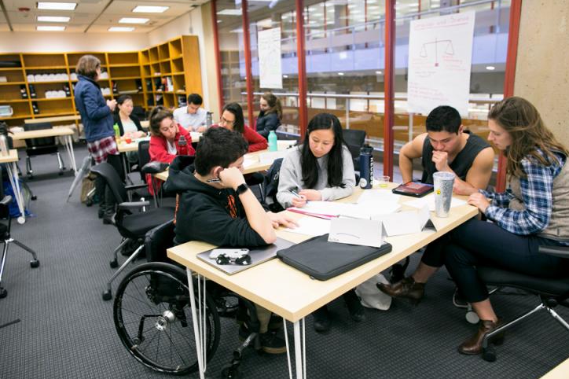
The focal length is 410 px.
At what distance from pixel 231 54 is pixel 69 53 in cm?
511

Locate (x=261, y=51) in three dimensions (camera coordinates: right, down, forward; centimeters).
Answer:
(-35, -207, 614)

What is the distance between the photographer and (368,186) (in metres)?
2.43

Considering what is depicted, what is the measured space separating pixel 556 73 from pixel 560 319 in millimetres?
1674

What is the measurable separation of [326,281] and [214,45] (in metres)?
6.80

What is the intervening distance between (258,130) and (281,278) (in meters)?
3.77

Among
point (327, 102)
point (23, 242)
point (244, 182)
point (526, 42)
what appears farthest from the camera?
point (327, 102)

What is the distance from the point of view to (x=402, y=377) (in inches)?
74.5

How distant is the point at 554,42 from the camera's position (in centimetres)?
271

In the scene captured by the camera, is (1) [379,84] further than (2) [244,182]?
Yes

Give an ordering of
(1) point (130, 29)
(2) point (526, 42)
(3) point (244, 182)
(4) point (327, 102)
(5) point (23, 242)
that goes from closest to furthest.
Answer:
(3) point (244, 182) < (2) point (526, 42) < (5) point (23, 242) < (4) point (327, 102) < (1) point (130, 29)

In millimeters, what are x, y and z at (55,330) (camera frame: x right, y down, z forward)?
(-1351, 833, 2424)

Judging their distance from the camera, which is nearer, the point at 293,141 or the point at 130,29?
the point at 293,141

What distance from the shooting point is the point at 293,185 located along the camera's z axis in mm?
2277

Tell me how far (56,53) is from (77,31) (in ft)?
2.44

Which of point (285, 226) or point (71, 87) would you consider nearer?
point (285, 226)

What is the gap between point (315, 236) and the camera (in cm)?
166

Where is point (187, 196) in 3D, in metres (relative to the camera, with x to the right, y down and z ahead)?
(-0.40, 0.03, 1.67)

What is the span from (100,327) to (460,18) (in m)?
3.49

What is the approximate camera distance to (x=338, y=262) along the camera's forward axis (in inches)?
54.5

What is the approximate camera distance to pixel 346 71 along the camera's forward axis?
4.75 m

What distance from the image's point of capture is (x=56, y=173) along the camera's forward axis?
6941 millimetres

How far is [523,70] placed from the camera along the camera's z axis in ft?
9.65
